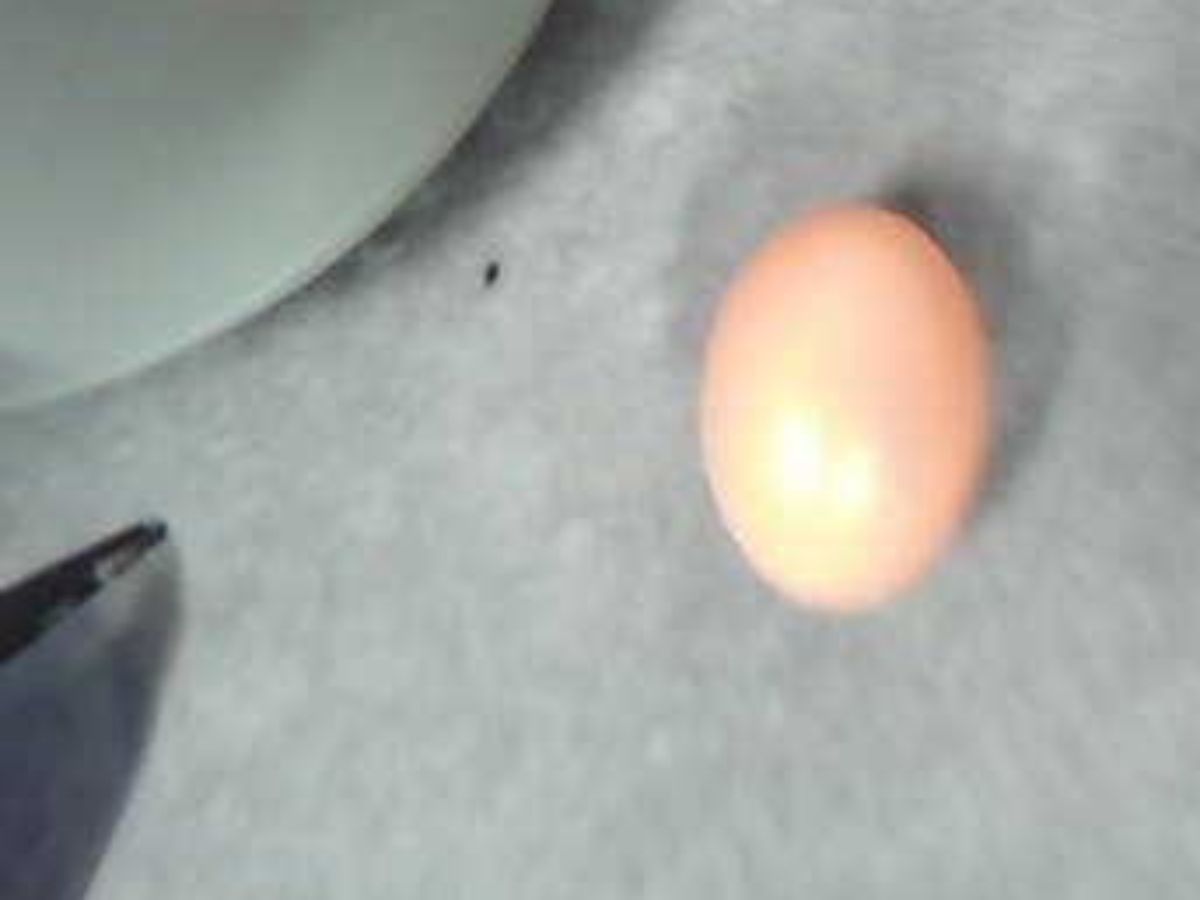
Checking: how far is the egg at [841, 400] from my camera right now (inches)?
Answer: 8.8 in
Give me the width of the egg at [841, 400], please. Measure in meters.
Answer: 0.043 m
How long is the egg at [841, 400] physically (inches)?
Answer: 2.4 in
